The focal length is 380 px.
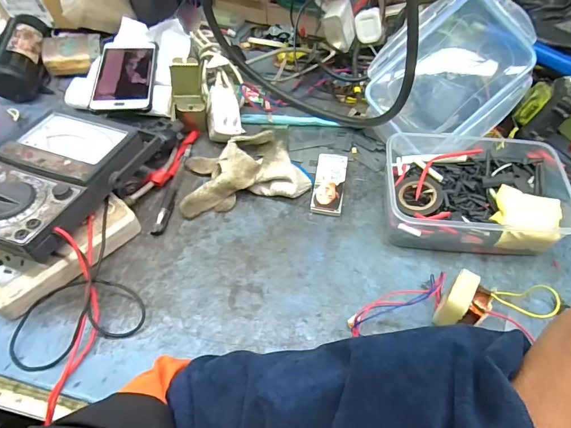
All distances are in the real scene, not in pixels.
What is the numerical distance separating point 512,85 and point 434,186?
189mm

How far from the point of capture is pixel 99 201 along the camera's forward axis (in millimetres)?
426

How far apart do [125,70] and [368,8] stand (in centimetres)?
37.0

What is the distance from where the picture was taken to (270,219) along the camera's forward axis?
465mm

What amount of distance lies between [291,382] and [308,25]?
539 mm

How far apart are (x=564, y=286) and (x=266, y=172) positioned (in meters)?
0.37

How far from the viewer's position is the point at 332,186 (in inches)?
18.83

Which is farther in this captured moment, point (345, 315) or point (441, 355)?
point (345, 315)

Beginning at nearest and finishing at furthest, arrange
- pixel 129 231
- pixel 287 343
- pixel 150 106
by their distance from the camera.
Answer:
pixel 287 343 → pixel 129 231 → pixel 150 106

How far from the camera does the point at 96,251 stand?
0.41m

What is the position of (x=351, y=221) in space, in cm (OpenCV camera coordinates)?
(8.1, 0.9, 46.2)

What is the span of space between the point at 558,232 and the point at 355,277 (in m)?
0.23

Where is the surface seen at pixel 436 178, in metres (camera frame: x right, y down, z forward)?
(0.178, -0.042, 0.437)

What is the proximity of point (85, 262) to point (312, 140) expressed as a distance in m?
0.31

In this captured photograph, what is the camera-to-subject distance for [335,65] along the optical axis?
630 mm

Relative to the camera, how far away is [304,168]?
0.50m

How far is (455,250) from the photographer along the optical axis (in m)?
0.42

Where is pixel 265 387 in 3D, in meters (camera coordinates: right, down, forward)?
(-0.011, 0.102, 0.227)

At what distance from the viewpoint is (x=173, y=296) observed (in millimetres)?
412

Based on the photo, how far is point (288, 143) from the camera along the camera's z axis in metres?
0.53

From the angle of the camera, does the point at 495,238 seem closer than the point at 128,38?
Yes

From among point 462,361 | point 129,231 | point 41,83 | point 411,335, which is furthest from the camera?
point 41,83

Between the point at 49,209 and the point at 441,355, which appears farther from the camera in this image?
the point at 49,209
